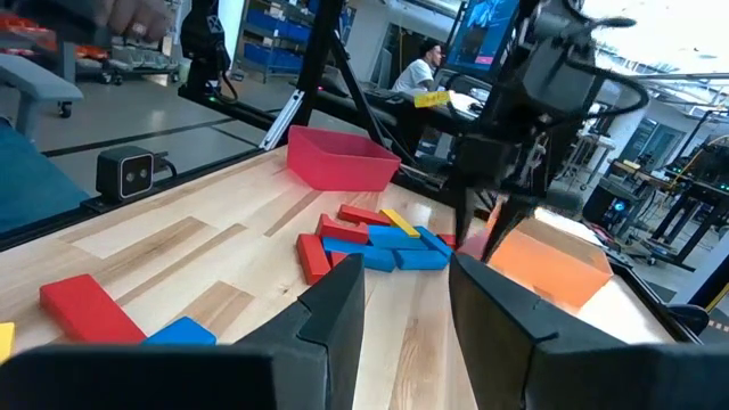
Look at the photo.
does the gripper need to shift left to line up with the red block seen at (89, 317)
[1] Yes [2] No
=> [1]
How much approach distance remains between the fingertips and the red block seen at (89, 317)?
[1] 0.367 metres [2] 0.195 metres [3] 0.103 metres
=> [3]
Estimate the straight-line distance from the gripper tips to the blue block seen at (378, 256).
[1] 0.112 metres [2] 0.341 metres [3] 0.195 metres [4] 0.594 metres
=> [2]
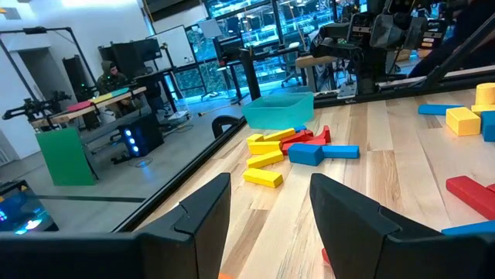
does the gripper need to shift left to line up with the red block seen at (468, 190)
[1] No [2] Yes
=> [1]
How much approach distance remains between the fingertips and the red block seen at (468, 190)?
[1] 0.161 metres [2] 0.113 metres
=> [1]
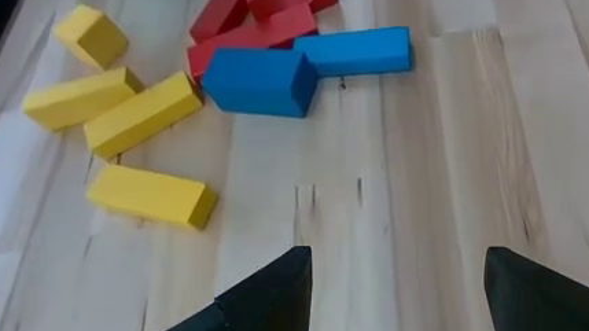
does the gripper need to shift left to line up with the blue block seen at (359, 52)
[1] No [2] Yes
=> [2]
How much approach distance remains between the fingertips and the yellow block seen at (147, 194)?
[1] 0.144 metres [2] 0.094 metres
=> [1]
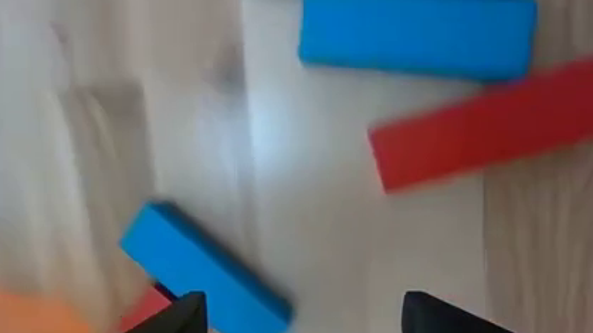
does the gripper need to shift left to line up with the red block seen at (546, 112)
[1] Yes [2] No
=> [2]
How much approach distance remains between the fingertips and the long blue block seen at (165, 241)?
[1] 0.154 metres [2] 0.075 metres
=> [2]
